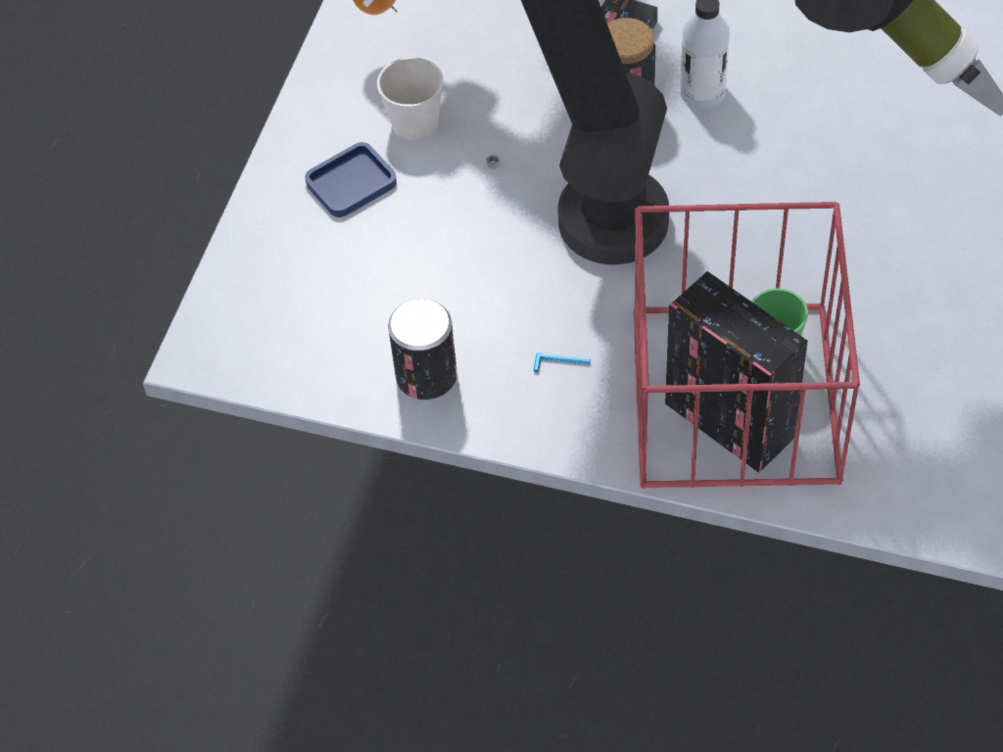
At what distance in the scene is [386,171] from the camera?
2.649 metres

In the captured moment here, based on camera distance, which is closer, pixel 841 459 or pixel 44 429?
pixel 841 459

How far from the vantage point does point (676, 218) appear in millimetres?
2593

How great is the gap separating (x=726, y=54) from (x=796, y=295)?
39.8cm

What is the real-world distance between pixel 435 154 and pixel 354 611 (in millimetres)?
786

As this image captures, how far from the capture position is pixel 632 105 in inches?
94.44

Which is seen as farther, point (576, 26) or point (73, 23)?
point (73, 23)

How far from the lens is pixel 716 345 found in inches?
88.71

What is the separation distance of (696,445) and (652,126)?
39.7 cm

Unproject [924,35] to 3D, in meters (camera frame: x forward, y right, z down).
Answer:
(2.192, 0.449, -0.362)

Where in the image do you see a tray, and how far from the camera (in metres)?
(351, 179), 2.648 metres

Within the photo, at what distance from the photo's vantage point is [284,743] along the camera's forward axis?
298.6 cm

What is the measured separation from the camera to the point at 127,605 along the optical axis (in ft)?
10.259

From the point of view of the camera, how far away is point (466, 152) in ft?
8.761

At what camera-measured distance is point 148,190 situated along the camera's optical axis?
3.595m

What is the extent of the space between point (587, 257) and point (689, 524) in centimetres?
74.1

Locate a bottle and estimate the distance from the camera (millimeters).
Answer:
[704, 56], 2615 millimeters

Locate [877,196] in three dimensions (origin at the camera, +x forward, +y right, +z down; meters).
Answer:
(2.599, 0.473, -0.227)
